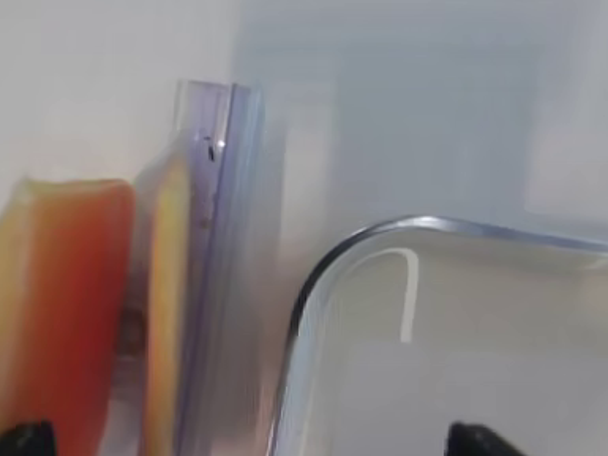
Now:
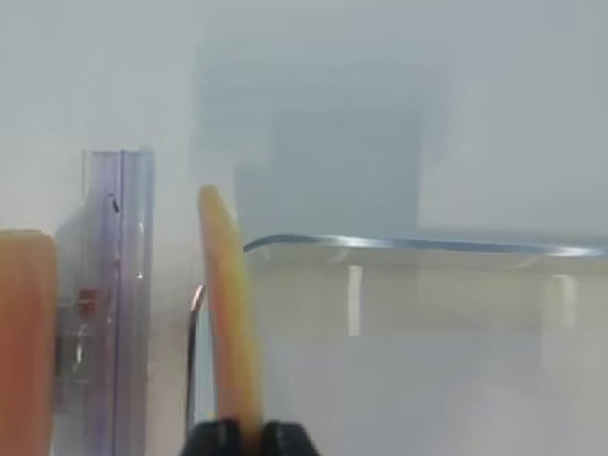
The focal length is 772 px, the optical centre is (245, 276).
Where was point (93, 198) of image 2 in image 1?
[186, 139]
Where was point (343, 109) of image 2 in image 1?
[522, 54]
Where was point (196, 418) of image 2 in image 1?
[285, 421]
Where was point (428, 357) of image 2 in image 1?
[580, 383]
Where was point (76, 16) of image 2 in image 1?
out of view
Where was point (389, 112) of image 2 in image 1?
[582, 65]
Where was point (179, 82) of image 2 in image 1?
out of view
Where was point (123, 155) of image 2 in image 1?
[234, 90]
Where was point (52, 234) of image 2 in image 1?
[131, 180]
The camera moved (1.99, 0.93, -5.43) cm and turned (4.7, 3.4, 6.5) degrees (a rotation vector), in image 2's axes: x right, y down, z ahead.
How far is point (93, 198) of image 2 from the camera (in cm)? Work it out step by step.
In image 1: (186, 139)
Lens distortion: small
Corrected for the turn = (186, 139) rotated by (-4.7, -3.4, -6.5) degrees = (129, 213)
Disparity in x = 129 - 93 = 36 px
Pixels from centre = 129 - 245 = -116 px
Depth = (focal length * move right - pixels from centre * move ahead) / disparity = (772 * 1.99 - (-116) * (-5.43)) / 36 = (1536.28 - 629.88) / 36 = 906.4 / 36 = 25.2 cm
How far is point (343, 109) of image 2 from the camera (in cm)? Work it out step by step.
In image 1: (522, 54)
Lens distortion: small
Corrected for the turn = (522, 54) rotated by (-4.7, -3.4, -6.5) degrees = (444, 98)
Disparity in x = 444 - 343 = 101 px
Pixels from centre = 444 - 245 = 199 px
Depth = (focal length * move right - pixels from centre * move ahead) / disparity = (772 * 1.99 - 199 * (-5.43)) / 101 = (1536.28 - (-1080.57)) / 101 = 2616.85 / 101 = 25.9 cm
